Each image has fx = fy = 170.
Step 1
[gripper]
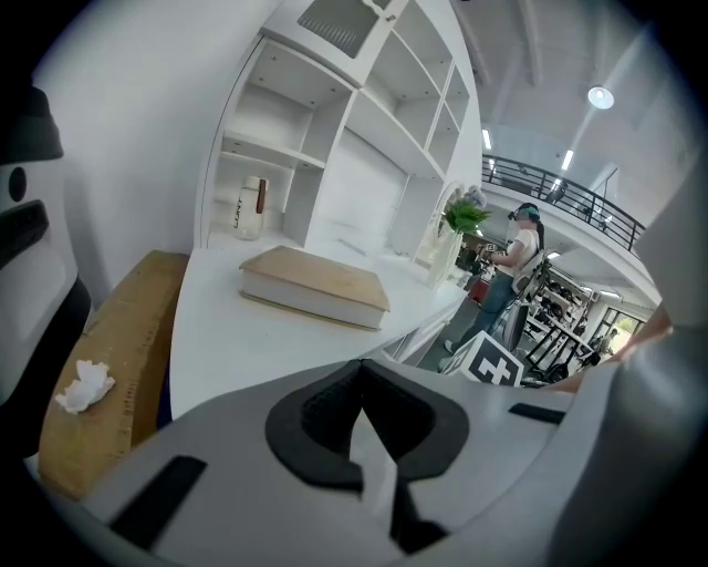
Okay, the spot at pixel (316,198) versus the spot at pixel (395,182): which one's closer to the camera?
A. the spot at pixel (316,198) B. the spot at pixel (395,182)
A
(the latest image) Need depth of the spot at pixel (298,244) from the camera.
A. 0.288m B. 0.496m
B
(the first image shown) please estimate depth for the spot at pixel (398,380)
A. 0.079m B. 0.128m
A
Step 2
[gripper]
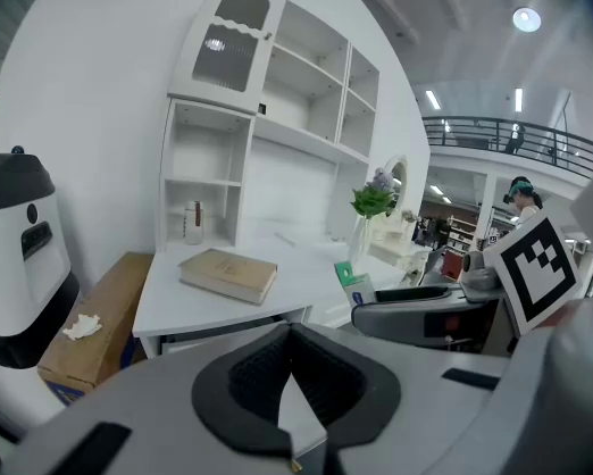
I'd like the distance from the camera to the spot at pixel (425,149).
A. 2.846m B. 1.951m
B
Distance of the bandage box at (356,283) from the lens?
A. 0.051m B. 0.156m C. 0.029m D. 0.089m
B
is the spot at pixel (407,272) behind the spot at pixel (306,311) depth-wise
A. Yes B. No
A
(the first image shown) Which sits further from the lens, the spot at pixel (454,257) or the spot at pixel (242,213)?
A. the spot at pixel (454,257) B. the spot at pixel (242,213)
A
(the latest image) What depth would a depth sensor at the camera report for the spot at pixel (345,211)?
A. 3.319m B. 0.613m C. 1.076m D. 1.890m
C
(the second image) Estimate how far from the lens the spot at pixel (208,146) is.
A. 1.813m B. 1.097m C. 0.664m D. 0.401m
C
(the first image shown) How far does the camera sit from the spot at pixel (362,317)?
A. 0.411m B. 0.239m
B
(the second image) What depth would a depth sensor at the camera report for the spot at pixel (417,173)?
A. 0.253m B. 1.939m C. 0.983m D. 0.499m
B
